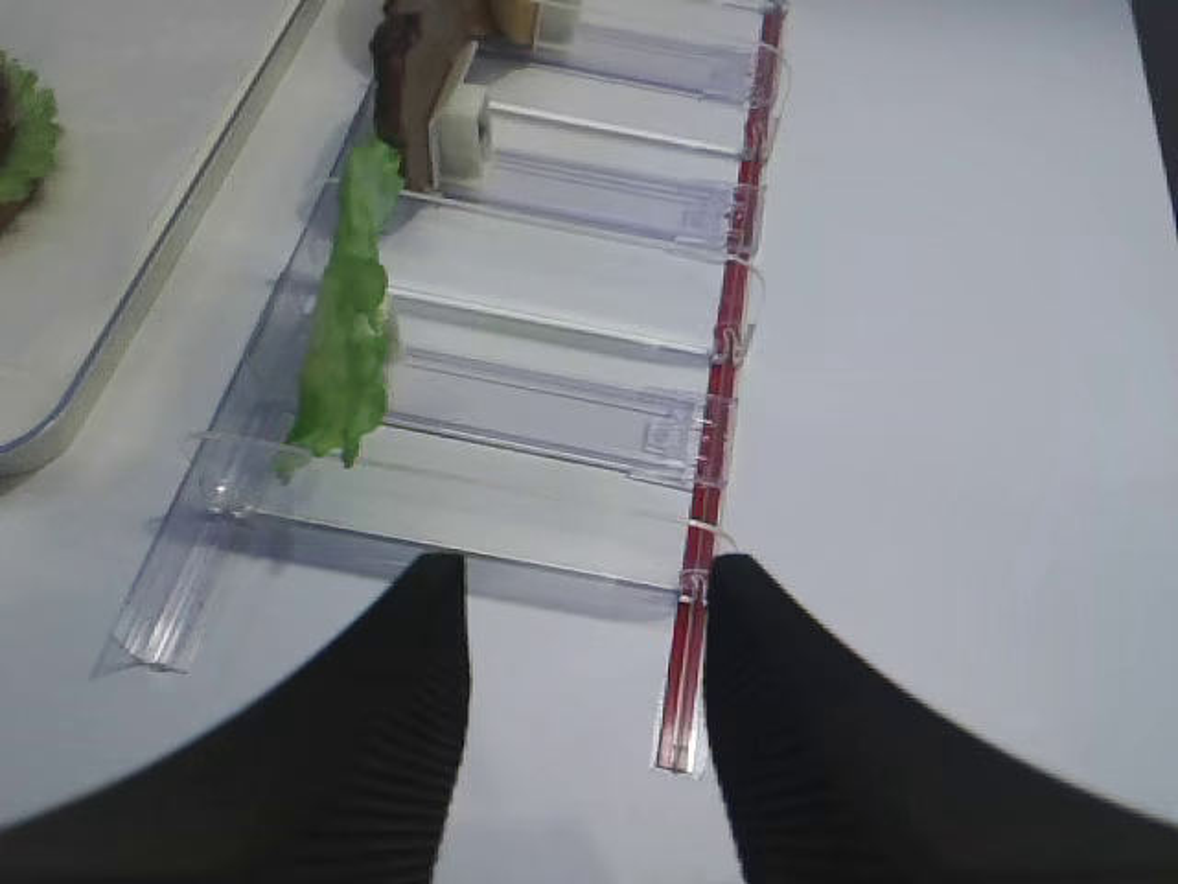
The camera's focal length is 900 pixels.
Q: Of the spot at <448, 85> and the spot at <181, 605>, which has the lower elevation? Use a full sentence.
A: Of the spot at <448, 85> and the spot at <181, 605>, the spot at <181, 605> is lower.
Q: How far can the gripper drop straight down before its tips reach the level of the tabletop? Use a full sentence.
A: To bring its tips level with the tabletop, the hand must descend 18.2 cm.
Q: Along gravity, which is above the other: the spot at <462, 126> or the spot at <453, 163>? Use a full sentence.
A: Of the spot at <462, 126> and the spot at <453, 163>, the spot at <462, 126> is higher.
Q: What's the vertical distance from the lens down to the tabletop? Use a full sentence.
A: The lens's height over the tabletop is 29.9 cm.
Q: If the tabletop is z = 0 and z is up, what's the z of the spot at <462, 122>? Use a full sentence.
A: The spot at <462, 122> is 4.4 cm above the tabletop.
